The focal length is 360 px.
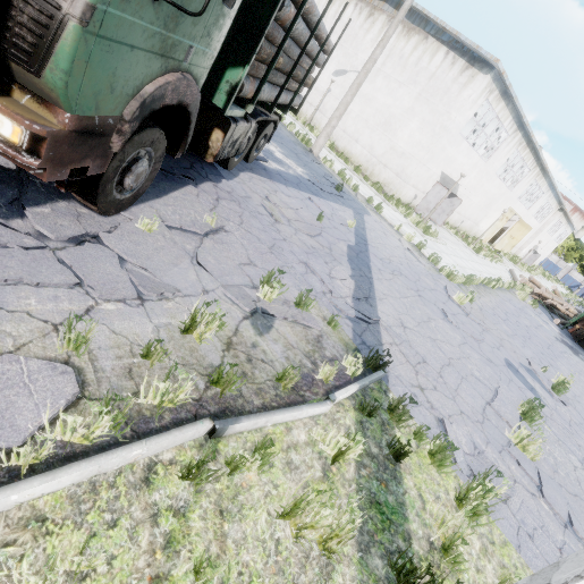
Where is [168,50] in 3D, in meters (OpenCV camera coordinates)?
(-1.15, -2.28, 3.44)

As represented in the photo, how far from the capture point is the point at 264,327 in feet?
15.5

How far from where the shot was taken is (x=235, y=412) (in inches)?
137

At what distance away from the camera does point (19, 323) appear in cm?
303

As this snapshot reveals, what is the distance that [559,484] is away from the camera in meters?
5.88

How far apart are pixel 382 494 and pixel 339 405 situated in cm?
103

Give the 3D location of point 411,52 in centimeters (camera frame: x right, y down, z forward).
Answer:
(677, -1351, 1963)

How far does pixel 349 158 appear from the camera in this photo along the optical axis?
2231cm

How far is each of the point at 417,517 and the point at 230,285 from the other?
3.42 metres

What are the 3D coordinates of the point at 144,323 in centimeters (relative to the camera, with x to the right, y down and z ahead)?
(-144, 31, 370)

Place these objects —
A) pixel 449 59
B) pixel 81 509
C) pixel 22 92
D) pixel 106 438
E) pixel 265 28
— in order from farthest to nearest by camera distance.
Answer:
pixel 449 59
pixel 265 28
pixel 22 92
pixel 106 438
pixel 81 509

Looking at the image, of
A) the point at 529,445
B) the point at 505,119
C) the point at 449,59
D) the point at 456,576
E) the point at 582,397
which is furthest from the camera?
the point at 505,119

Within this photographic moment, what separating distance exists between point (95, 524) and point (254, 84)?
5.82 m

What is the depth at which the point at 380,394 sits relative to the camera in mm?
5017

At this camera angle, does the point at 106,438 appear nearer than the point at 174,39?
Yes

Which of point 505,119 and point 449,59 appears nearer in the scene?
point 449,59

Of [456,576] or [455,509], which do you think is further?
[455,509]

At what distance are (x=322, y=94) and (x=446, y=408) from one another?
77.7 ft

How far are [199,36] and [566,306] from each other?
1119 inches

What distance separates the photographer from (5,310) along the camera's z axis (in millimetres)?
3047

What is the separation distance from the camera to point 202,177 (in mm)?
7374

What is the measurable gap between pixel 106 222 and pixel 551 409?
1017 centimetres

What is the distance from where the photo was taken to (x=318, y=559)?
2856 mm
